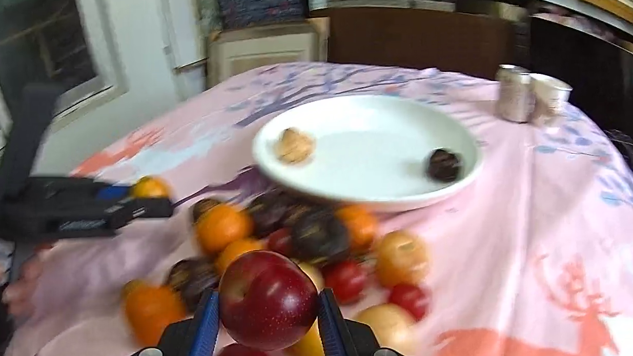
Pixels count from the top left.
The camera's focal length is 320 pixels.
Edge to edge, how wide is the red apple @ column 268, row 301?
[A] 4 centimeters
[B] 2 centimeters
A
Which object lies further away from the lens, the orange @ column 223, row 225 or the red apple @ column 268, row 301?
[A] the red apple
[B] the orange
B
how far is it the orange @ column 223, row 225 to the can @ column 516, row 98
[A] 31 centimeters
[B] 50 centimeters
B
